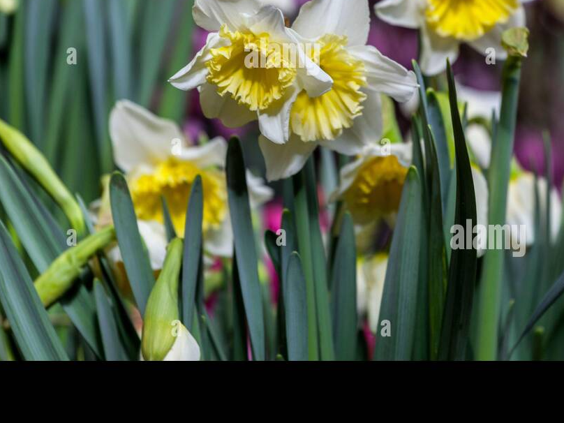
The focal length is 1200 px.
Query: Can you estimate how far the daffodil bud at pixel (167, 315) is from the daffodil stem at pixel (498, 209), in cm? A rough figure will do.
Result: 16 centimetres
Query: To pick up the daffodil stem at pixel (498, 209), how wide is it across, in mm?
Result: 8 millimetres
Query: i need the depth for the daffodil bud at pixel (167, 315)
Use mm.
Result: 511 millimetres
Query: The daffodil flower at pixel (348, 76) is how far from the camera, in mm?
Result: 511 millimetres
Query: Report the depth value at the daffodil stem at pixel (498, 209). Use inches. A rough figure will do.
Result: 22 inches
